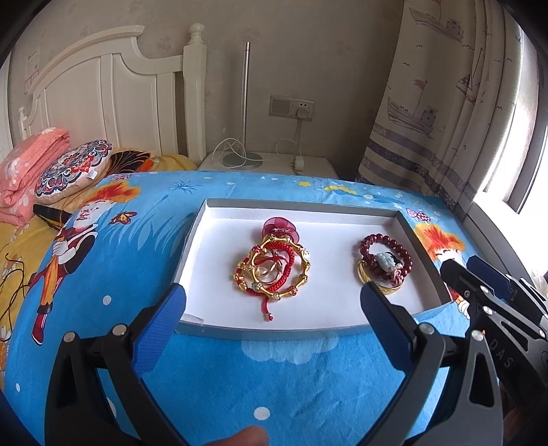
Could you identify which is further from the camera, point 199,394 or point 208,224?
point 208,224

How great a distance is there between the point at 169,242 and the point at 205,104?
0.716 meters

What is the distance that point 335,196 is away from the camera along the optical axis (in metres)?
0.355

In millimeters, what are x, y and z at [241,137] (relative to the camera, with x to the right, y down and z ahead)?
(-119, -339, 752)

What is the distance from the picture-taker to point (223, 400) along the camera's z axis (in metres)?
0.123

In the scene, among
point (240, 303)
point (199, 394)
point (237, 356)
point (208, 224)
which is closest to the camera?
point (199, 394)

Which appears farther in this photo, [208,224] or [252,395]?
[208,224]

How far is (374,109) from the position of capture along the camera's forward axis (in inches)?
28.79

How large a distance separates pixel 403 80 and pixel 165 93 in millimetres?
852

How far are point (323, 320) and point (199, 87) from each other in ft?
2.706

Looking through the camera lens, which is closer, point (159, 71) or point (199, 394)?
point (199, 394)

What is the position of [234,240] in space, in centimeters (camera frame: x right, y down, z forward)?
(-4.8, 1.7, 25.6)

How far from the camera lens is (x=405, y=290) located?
0.212 m

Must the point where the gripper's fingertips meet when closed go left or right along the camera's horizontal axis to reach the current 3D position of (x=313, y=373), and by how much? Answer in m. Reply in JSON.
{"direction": "right", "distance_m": 0.035}

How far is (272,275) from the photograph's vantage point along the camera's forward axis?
0.216 meters

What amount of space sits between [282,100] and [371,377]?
87.0 centimetres

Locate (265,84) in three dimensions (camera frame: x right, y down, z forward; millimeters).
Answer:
(-28, -547, 690)

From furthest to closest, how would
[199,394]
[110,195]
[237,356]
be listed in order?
[110,195] > [237,356] > [199,394]

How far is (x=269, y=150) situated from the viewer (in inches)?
34.19

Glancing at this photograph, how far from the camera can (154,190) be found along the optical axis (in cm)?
31.6

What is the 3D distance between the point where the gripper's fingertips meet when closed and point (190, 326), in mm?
81

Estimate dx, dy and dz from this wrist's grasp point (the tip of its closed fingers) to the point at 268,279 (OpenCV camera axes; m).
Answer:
(-0.004, 0.020, 0.082)

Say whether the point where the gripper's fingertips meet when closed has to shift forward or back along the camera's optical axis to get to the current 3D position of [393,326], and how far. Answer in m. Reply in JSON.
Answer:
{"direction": "back", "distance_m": 0.062}

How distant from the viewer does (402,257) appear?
0.817ft

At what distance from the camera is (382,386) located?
131 mm

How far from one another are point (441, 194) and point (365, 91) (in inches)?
21.49

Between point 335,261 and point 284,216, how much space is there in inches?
3.64
